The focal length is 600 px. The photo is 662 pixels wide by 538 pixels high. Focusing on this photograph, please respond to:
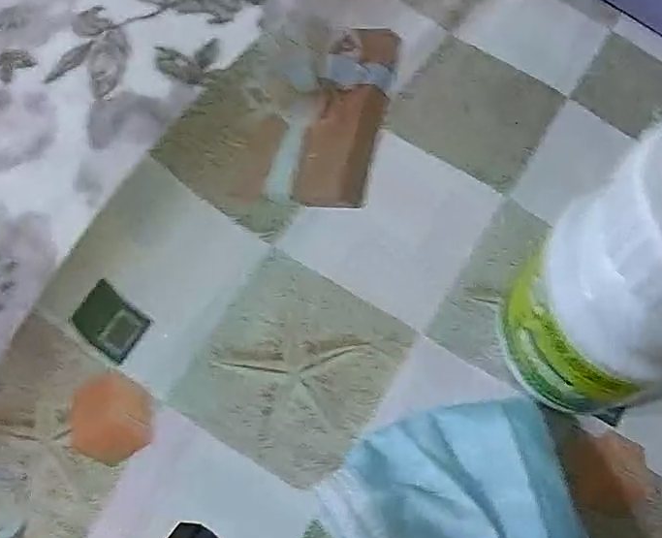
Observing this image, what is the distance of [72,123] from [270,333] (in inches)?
5.37

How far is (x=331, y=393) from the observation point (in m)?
0.196

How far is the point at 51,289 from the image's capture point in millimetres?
191

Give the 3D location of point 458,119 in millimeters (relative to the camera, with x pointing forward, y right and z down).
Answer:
(242, 51, -64)

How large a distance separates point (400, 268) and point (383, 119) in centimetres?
6.6

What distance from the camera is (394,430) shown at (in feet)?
0.586

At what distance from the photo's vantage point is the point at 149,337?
0.200 meters

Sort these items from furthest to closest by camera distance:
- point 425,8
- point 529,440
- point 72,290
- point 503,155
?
point 425,8, point 503,155, point 72,290, point 529,440

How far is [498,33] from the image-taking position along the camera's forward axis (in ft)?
0.872

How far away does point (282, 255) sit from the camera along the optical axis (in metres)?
0.215

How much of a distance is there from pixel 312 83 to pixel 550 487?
0.179m

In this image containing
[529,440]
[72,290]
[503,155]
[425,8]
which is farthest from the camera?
[425,8]

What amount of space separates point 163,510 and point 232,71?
163 millimetres

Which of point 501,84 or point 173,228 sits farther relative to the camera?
point 501,84

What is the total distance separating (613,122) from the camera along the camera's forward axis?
247 millimetres

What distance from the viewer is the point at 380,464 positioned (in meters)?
0.167

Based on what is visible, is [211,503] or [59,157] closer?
[211,503]

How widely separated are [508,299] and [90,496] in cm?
15.7

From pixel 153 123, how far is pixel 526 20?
183 millimetres

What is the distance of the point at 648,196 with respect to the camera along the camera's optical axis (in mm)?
110

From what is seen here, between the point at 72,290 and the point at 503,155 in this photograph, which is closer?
the point at 72,290

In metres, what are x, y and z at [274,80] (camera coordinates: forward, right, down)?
(0.235, -0.025, -0.077)

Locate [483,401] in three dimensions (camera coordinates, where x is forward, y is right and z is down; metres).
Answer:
(0.181, 0.048, 0.042)
